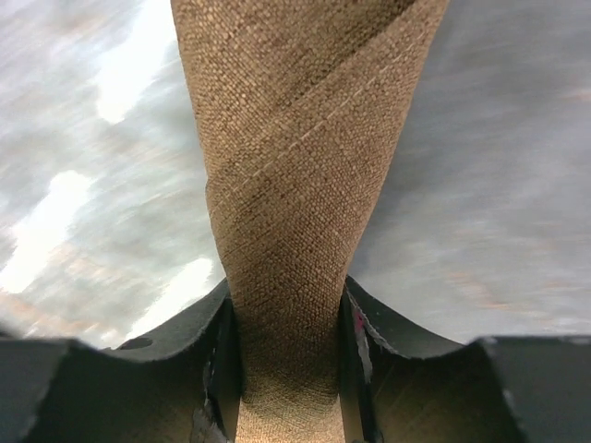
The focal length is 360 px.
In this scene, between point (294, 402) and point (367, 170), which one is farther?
point (294, 402)

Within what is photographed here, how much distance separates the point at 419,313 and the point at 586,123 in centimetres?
9.5

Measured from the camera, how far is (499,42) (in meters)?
0.106

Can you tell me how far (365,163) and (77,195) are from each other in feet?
0.370

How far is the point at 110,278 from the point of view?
15.8cm

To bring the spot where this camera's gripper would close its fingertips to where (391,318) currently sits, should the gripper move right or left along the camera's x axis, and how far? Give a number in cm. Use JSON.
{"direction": "right", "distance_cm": 2.6}

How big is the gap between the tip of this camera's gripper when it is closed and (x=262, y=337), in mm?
48

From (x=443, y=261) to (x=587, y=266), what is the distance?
0.059m

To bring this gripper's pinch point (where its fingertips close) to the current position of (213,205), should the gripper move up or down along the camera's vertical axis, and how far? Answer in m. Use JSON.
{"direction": "up", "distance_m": 0.025}

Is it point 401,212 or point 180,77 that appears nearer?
point 180,77

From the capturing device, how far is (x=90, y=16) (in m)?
0.107

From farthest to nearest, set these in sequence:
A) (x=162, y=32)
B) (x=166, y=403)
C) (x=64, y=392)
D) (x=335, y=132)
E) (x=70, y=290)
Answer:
(x=70, y=290) → (x=162, y=32) → (x=335, y=132) → (x=166, y=403) → (x=64, y=392)

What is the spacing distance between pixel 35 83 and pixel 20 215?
0.056 metres

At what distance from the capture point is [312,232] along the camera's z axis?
0.090 meters

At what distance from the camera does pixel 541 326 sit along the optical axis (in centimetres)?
16.3

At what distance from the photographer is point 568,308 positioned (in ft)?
0.516

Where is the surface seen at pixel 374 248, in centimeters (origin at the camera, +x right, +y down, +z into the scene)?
(3.2, 1.1, 14.5)

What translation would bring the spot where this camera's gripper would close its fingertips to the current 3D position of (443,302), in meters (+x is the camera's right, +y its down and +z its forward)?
(0.068, 0.014, 0.009)

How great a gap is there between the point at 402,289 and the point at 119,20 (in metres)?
0.142

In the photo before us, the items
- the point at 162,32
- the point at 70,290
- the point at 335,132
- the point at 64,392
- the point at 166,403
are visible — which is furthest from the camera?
the point at 70,290

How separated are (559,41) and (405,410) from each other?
0.114 m

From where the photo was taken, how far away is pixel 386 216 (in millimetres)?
138

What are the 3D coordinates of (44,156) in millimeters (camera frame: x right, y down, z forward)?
(-91, -24, 130)

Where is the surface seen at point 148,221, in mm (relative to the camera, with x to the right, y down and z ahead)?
(-58, -1, 143)

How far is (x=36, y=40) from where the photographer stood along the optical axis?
11.1cm

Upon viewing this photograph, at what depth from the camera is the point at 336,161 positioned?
8.4cm

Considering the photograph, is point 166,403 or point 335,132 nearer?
point 166,403
